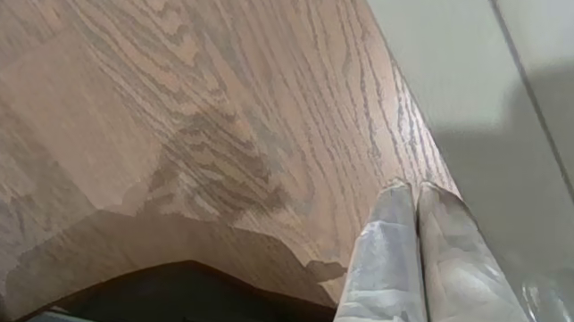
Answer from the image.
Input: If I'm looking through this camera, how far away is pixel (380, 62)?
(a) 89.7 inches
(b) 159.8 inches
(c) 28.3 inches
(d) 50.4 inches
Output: (c) 28.3 inches
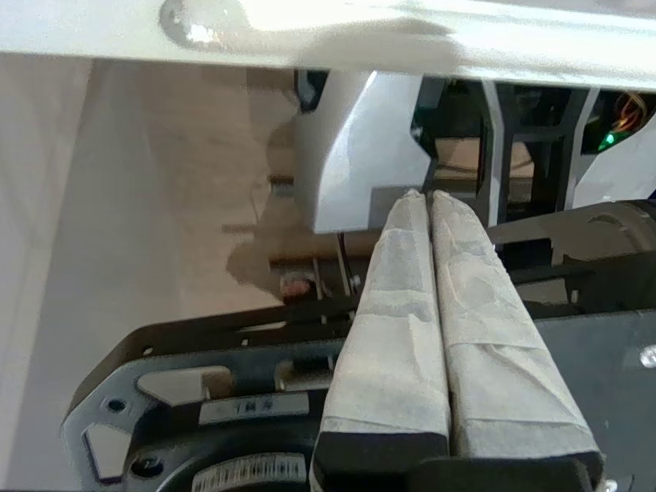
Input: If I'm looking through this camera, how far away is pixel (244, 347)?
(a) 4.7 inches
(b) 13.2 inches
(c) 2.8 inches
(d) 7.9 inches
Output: (d) 7.9 inches
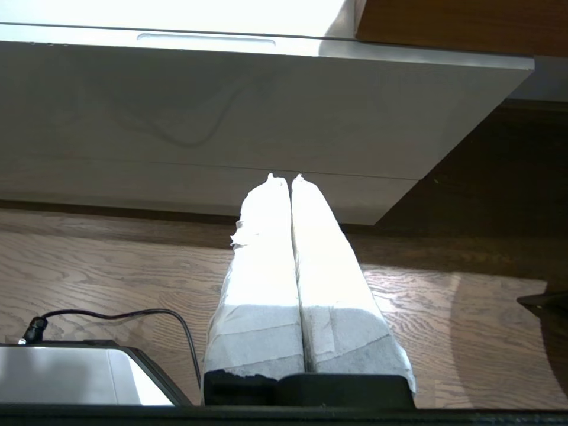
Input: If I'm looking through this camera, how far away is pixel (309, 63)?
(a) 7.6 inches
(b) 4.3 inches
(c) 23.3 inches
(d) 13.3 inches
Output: (d) 13.3 inches
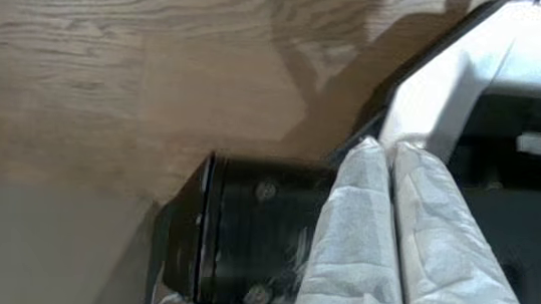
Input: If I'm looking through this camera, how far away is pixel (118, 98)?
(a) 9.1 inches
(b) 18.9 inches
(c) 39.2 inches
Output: (c) 39.2 inches
